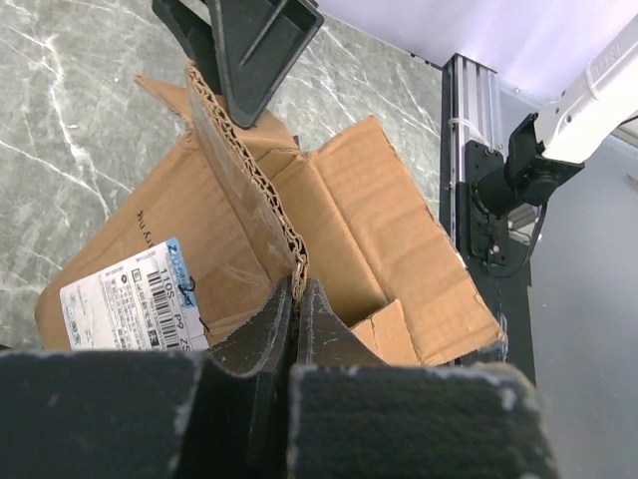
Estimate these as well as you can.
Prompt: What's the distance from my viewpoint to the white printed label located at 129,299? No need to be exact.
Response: 21 centimeters

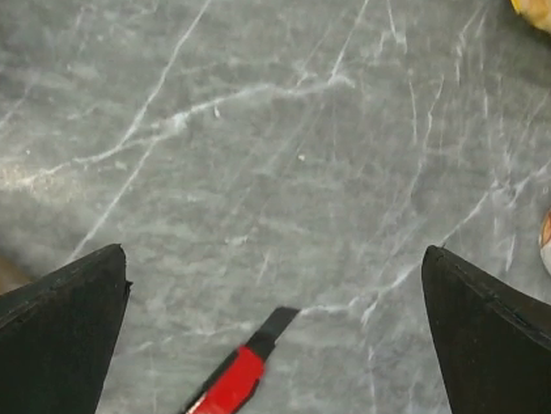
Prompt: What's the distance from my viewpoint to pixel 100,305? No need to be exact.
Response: 13 centimeters

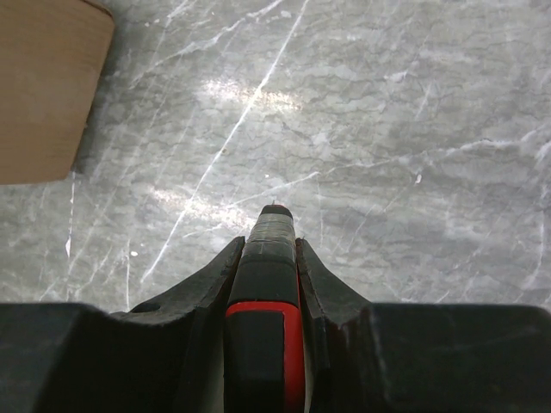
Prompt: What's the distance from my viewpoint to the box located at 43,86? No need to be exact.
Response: 26 centimeters

